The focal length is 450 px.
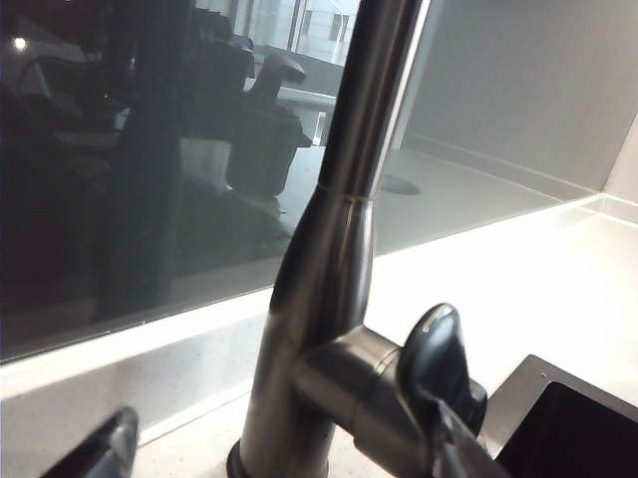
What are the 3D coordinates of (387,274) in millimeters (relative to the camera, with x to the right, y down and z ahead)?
(51, 29, 383)

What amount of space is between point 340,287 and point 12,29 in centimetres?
13.9

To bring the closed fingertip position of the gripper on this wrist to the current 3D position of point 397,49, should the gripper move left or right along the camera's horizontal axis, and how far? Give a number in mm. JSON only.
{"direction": "right", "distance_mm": 33}

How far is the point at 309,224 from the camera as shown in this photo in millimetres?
173

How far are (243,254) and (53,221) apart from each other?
0.108 meters

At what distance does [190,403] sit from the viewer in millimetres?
237

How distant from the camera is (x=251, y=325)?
0.843ft

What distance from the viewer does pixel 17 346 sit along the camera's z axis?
0.182 metres

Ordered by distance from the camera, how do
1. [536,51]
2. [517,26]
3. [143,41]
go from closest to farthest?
[143,41] → [517,26] → [536,51]

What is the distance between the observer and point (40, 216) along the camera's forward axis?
0.564 feet

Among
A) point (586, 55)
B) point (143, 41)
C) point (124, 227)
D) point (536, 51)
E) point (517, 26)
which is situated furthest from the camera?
point (586, 55)

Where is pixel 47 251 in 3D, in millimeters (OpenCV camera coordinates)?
(-110, 4, 179)

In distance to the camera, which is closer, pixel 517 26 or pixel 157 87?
pixel 157 87

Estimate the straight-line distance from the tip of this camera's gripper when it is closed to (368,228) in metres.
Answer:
0.095

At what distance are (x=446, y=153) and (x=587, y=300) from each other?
0.295 metres

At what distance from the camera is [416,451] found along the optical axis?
0.493ft

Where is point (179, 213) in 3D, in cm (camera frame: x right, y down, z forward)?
(-7.1, -1.3, 21.9)

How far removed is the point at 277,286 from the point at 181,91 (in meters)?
0.095

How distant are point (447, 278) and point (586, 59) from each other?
0.438 meters

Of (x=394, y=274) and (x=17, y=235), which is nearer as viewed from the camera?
(x=17, y=235)

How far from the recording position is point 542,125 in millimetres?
631

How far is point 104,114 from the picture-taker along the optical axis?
0.576ft

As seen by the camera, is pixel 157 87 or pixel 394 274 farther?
pixel 394 274

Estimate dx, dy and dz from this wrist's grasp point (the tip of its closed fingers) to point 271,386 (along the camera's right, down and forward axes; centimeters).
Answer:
(-1.4, 2.3, 9.2)

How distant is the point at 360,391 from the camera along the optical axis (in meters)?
0.163

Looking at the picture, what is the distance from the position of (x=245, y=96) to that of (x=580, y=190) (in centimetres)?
96.1

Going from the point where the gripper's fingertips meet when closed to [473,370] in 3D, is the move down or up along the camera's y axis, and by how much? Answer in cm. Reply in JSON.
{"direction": "down", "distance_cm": 6.3}
